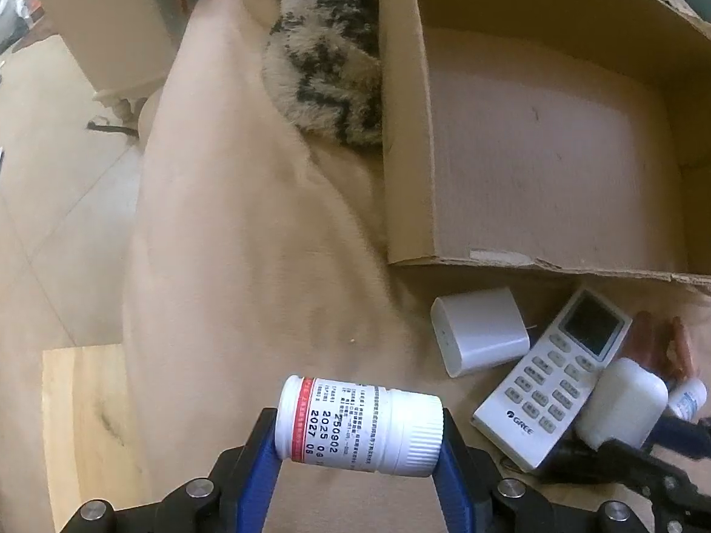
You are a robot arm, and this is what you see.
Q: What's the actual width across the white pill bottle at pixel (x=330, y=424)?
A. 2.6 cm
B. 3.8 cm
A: A. 2.6 cm
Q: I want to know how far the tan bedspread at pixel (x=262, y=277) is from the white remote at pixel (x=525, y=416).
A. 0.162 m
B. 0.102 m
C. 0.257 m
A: A. 0.162 m
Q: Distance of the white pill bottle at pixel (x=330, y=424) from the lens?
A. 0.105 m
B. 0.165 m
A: A. 0.105 m
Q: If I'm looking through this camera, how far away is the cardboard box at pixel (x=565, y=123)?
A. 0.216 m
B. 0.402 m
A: A. 0.216 m
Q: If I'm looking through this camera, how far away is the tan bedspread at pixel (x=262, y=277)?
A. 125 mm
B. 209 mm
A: B. 209 mm
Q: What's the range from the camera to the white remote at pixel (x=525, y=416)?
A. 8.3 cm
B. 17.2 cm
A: B. 17.2 cm
